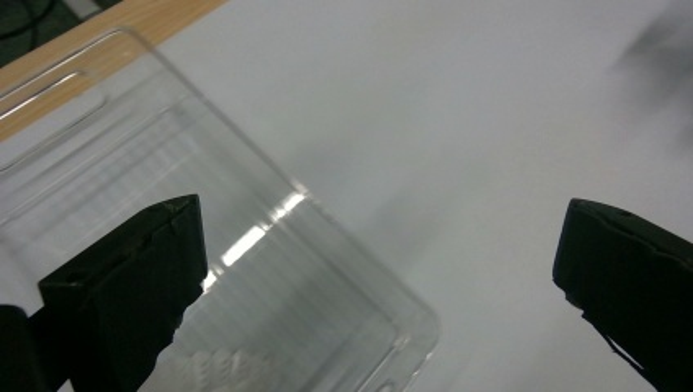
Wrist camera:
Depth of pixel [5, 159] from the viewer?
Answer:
25.7 centimetres from the camera.
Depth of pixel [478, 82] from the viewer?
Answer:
30.6 centimetres from the camera.
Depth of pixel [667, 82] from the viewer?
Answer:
31.5 centimetres from the camera.
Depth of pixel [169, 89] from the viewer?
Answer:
28.7 centimetres from the camera.
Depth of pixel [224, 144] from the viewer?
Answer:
27.1 centimetres from the camera.
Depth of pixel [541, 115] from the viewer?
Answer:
29.5 centimetres from the camera.
